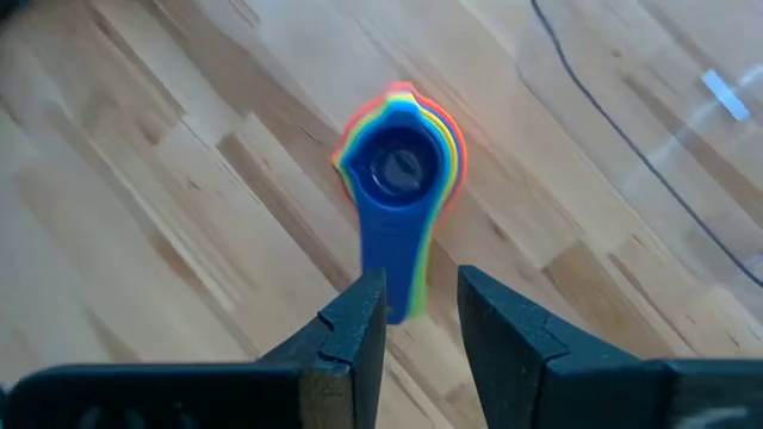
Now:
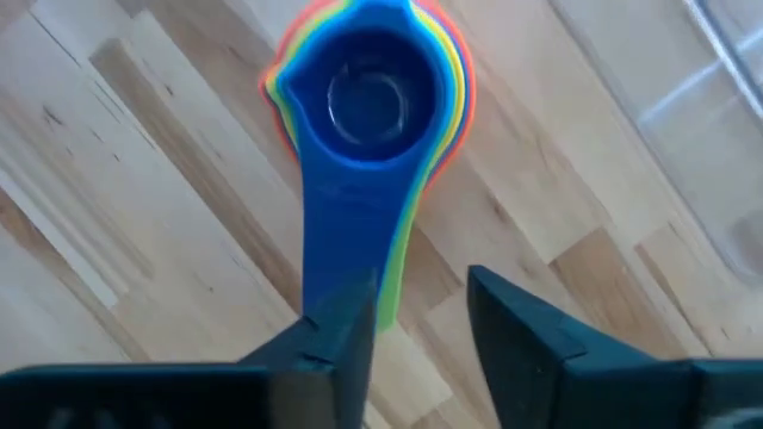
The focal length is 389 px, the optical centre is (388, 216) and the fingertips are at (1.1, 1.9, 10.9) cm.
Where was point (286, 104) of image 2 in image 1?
[347, 174]
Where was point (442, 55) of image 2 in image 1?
[440, 138]
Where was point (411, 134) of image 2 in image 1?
[424, 187]
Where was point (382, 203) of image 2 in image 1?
[408, 231]
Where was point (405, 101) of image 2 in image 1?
[420, 168]
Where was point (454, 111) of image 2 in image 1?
[450, 171]
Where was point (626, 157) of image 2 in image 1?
[594, 189]
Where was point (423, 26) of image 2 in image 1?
[428, 122]
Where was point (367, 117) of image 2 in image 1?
[397, 178]
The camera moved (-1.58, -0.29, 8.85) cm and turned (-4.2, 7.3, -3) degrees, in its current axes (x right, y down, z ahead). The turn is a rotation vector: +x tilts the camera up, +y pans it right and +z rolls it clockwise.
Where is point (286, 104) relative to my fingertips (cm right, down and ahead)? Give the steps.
In image 1: (347, 174)
Lens distortion: small
With the camera's turn undone = (347, 174) rotated by (4.2, -7.3, 3) degrees = (298, 140)
Shift in y = 140 - 104 = 36 px
Pixels from centre = 140 - 216 = -76 px
Depth = (focal length × move down - pixels from centre × move ahead) / shift = (389 × (-0.29) - (-76) × 8.85) / 36 = (-112.81 - (-672.6)) / 36 = 559.79 / 36 = 15.5 cm
Right of the camera = (x - centre x) × depth / focal length = (286 - 388) × 15.5 / 389 = -4.1 cm
Down from the camera = (y - centre y) × depth / focal length = (104 - 216) × 15.5 / 389 = -4.5 cm
From the fingertips = (right, down, depth) - fingertips = (-4.1, -4.5, 15.5) - (1.1, 1.9, 10.9) = (-5.2, -6.4, 4.6) cm
Between the fingers? no
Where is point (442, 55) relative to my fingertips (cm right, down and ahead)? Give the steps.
In image 1: (440, 138)
Lens distortion: small
With the camera's turn undone = (440, 138) rotated by (4.2, -7.3, 3) degrees = (395, 110)
Shift in y = 110 - 55 = 55 px
Pixels from centre = 110 - 216 = -106 px
Depth = (focal length × move down - pixels from centre × move ahead) / shift = (389 × (-0.29) - (-106) × 8.85) / 55 = (-112.81 - (-938.1)) / 55 = 825.29 / 55 = 15.0 cm
Right of the camera = (x - centre x) × depth / focal length = (442 - 388) × 15.0 / 389 = 2.1 cm
Down from the camera = (y - centre y) × depth / focal length = (55 - 216) × 15.0 / 389 = -6.2 cm
From the fingertips = (right, down, depth) - fingertips = (2.1, -6.2, 15.0) - (1.1, 1.9, 10.9) = (1.0, -8.1, 4.1) cm
Between the fingers? no
